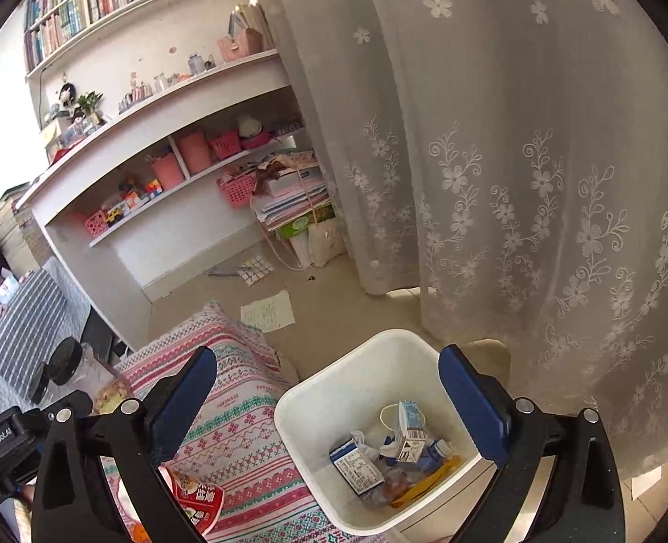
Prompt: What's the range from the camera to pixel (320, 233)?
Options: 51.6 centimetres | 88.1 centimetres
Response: 88.1 centimetres

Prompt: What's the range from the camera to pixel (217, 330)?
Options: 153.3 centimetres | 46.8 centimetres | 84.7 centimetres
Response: 46.8 centimetres

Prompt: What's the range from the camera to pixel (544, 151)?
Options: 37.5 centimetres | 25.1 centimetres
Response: 25.1 centimetres

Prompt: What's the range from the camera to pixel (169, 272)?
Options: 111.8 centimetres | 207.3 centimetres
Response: 111.8 centimetres

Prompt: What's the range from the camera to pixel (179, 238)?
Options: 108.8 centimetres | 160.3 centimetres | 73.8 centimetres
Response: 108.8 centimetres

